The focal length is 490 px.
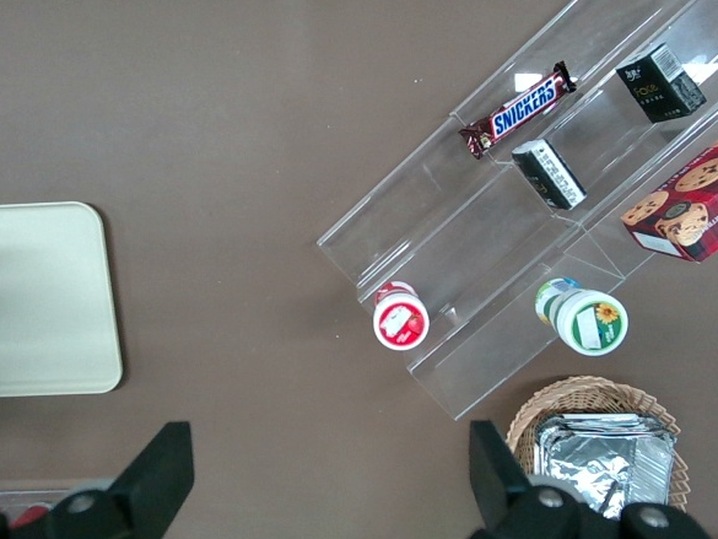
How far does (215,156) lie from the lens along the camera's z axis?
610 mm

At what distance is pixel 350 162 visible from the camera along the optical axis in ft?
1.995

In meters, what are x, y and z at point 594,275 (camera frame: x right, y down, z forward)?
(0.251, 0.006, 0.518)

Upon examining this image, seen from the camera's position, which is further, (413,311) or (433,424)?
(433,424)

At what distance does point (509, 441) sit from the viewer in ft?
2.098

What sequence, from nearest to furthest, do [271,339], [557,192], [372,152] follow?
[557,192] → [372,152] → [271,339]

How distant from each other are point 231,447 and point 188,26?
54.8 cm

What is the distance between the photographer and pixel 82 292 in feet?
2.131

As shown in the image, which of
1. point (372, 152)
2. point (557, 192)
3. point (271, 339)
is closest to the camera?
point (557, 192)

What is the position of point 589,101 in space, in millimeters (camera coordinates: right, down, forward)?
(272, -199, 569)

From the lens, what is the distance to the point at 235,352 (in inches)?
25.95

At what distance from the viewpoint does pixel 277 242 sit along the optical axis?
2.067 feet

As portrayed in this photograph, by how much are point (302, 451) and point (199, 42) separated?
1.790 ft

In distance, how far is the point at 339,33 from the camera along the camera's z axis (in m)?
0.579

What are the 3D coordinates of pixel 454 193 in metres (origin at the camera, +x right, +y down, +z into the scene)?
(0.121, -0.096, 0.610)

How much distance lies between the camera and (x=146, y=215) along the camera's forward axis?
0.629 metres

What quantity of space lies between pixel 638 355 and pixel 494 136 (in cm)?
36.9

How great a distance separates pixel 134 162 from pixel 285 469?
45.6 cm

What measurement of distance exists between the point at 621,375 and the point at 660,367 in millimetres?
50

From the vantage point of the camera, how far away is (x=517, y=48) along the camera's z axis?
0.576 metres

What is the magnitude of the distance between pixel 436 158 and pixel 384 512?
0.491 meters

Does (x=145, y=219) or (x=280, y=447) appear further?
(x=280, y=447)
